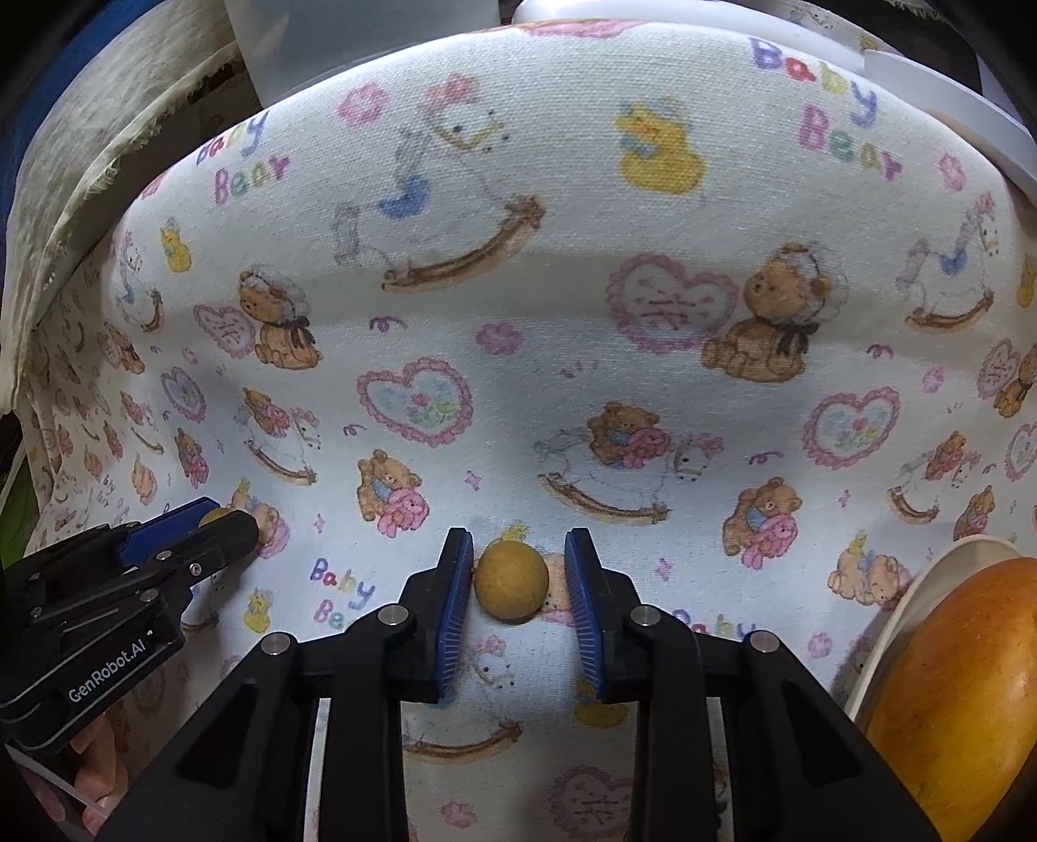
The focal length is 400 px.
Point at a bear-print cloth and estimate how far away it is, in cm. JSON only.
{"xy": [714, 331], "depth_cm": 8.0}
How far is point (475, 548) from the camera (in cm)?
13.3
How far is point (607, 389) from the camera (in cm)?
9.8
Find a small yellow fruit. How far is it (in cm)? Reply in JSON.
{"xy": [512, 580], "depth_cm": 10.8}
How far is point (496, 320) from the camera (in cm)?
8.9
